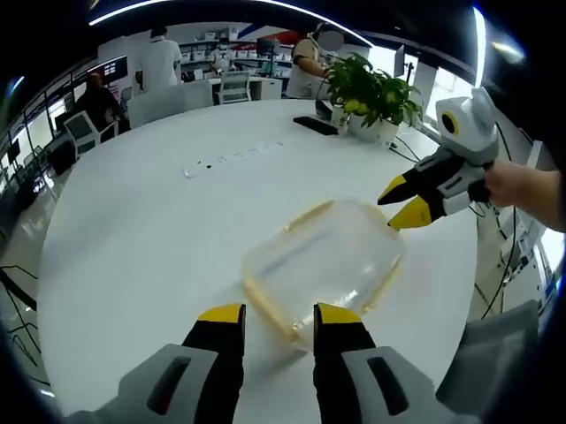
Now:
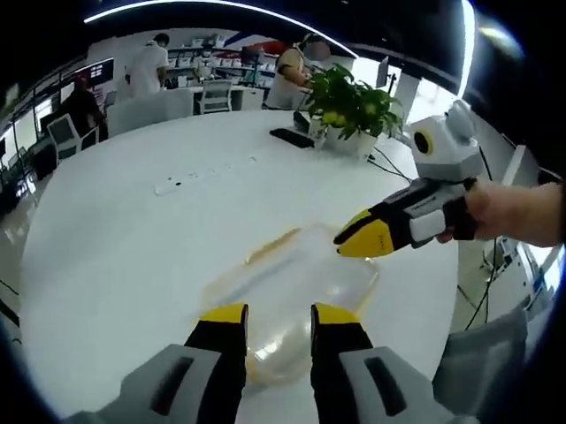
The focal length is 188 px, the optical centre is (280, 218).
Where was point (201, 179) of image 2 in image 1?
[229, 163]
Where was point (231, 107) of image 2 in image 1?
[250, 97]
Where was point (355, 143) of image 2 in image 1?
[377, 131]
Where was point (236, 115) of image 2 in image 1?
[258, 104]
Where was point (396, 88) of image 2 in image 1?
[414, 77]
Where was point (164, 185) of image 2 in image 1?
[194, 168]
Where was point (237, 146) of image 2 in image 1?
[262, 132]
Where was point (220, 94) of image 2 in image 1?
[238, 86]
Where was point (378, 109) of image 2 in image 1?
[397, 97]
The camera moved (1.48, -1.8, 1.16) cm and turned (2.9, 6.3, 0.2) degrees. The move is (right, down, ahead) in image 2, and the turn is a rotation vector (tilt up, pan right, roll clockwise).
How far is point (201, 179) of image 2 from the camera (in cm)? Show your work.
Same point in image 1: (229, 163)
Lens distortion: too large to triangulate
Depth ≈ 36.6 cm
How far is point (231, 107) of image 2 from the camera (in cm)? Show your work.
Same point in image 1: (250, 97)
Lens distortion: too large to triangulate
Depth ≈ 266.5 cm
